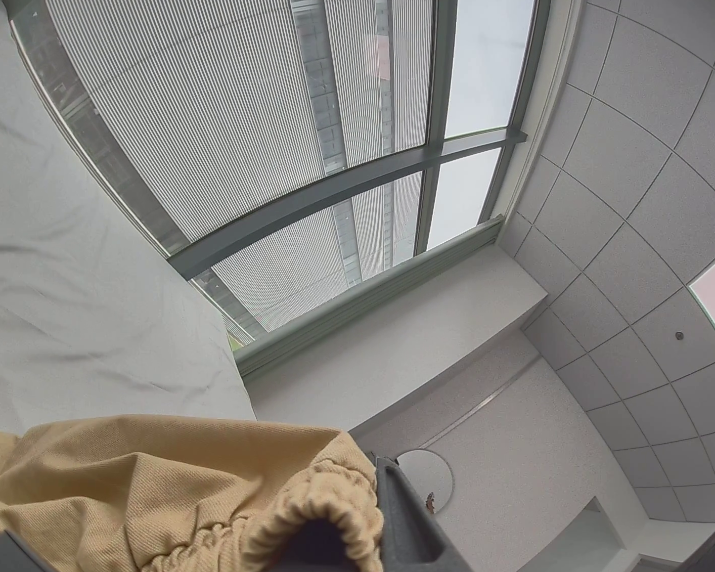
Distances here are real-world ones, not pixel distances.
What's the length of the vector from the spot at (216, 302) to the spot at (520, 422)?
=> About 2.93 m
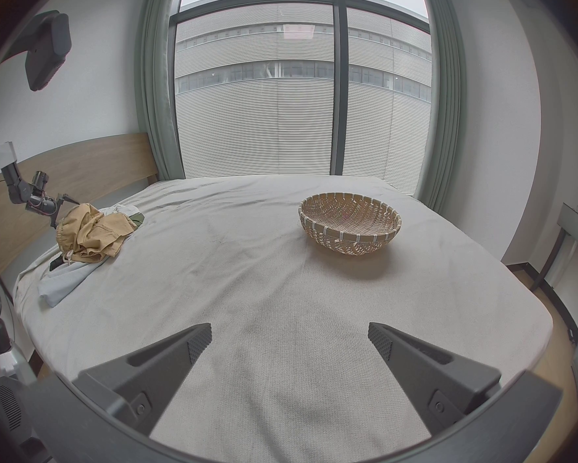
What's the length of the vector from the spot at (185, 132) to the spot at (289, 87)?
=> About 0.98 m
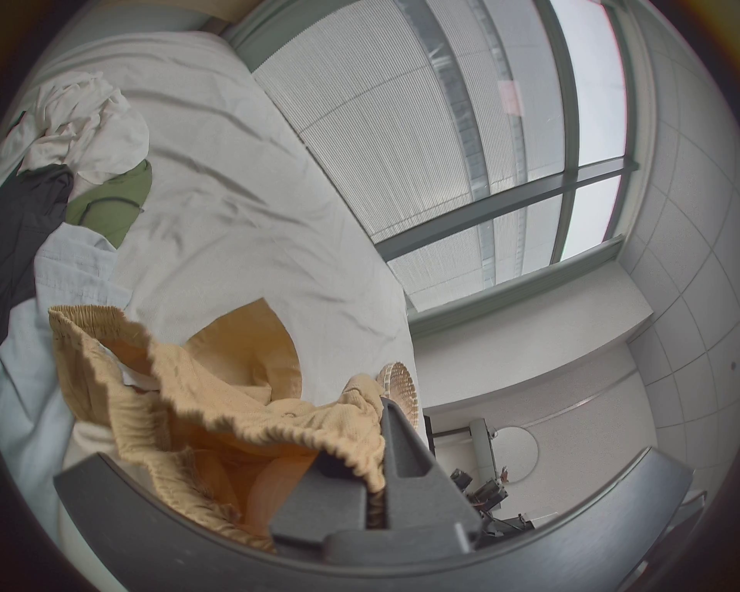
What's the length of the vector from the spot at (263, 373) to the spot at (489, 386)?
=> About 1.96 m
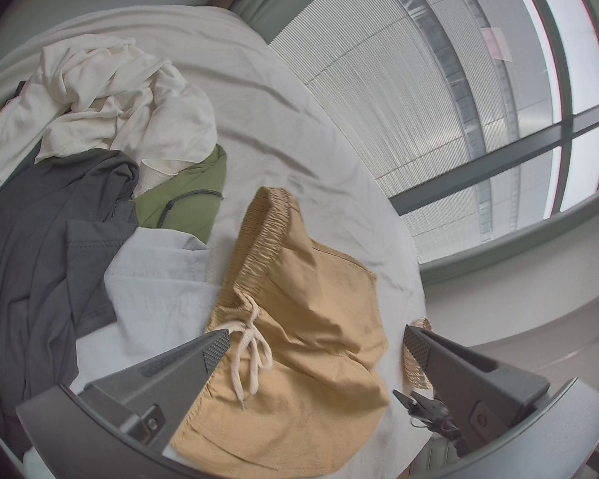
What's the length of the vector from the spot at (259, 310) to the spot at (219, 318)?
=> About 0.04 m
